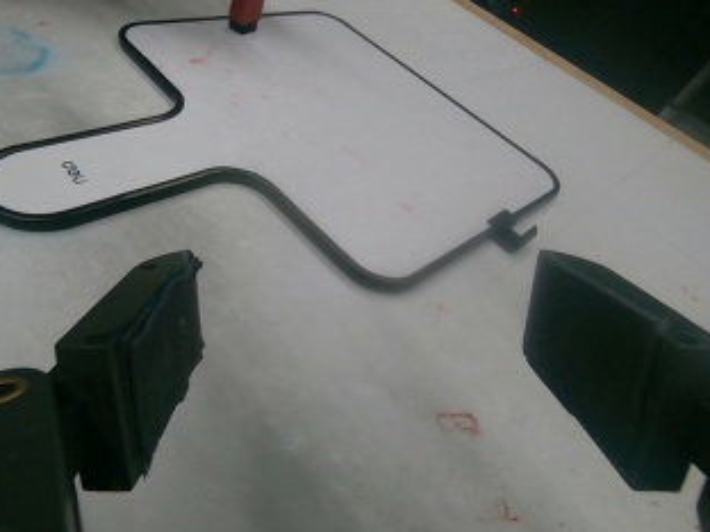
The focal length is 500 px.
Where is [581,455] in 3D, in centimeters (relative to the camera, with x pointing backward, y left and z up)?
(-16.2, -7.2, -6.1)

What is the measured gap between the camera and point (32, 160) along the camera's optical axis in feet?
0.547

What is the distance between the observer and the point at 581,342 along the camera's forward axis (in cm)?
9.0

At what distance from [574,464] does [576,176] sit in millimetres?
191

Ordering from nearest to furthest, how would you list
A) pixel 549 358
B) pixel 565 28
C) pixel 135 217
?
1. pixel 549 358
2. pixel 135 217
3. pixel 565 28

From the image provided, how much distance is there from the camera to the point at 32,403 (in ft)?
0.192

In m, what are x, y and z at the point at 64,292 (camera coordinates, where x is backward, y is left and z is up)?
(-0.141, 0.086, -0.008)

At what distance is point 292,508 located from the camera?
0.122 meters

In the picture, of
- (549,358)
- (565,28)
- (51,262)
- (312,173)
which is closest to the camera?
(549,358)

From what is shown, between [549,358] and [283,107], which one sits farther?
[283,107]

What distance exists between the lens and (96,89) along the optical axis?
0.692 feet

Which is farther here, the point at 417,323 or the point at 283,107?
the point at 283,107

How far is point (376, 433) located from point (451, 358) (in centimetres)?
4.2

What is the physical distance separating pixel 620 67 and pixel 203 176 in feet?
5.686

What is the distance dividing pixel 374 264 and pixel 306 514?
0.091m

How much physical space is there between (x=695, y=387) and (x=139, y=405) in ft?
0.258

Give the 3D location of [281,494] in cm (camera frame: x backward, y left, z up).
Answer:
(-12.4, 1.9, -5.8)

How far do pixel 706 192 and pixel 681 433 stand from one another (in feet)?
1.090

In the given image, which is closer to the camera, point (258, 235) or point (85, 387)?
point (85, 387)

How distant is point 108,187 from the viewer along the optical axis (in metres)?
0.169

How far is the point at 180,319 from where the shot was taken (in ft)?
0.281

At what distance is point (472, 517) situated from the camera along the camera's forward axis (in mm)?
136

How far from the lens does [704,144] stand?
57.86 inches
